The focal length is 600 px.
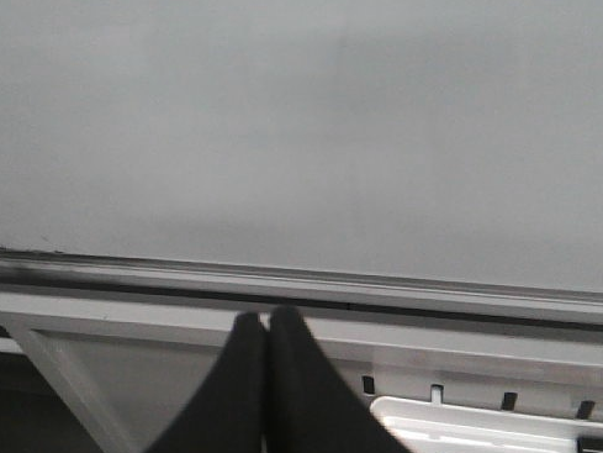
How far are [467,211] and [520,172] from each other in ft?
0.09

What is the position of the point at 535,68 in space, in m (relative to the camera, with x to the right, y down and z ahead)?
(0.075, -0.051, 0.196)

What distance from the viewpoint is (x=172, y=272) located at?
0.31 meters

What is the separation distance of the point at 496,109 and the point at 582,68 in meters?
0.03

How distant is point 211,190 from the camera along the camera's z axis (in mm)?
260

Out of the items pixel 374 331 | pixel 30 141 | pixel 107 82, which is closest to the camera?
pixel 107 82

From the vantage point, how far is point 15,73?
0.754 ft

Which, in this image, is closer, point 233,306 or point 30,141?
point 30,141

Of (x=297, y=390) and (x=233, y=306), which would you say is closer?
(x=297, y=390)

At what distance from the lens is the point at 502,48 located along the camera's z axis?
0.634 ft

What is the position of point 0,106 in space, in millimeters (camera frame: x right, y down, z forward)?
(-125, -50, 244)

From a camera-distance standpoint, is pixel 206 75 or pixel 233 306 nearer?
pixel 206 75

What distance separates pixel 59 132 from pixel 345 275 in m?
0.14

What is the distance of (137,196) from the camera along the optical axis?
27.2 cm

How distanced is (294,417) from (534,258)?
207 mm

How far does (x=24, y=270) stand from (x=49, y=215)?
55 mm

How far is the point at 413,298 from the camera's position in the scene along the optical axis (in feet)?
0.93

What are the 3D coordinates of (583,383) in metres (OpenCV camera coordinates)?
(0.140, 0.077, 0.316)

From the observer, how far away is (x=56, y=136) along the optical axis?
0.826 feet

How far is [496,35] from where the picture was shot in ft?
0.62

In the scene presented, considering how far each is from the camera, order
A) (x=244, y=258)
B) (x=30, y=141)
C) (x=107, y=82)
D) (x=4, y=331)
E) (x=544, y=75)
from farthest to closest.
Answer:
(x=4, y=331) > (x=244, y=258) > (x=30, y=141) > (x=107, y=82) > (x=544, y=75)

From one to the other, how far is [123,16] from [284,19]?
0.06 meters

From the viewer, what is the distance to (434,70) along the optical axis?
0.664ft
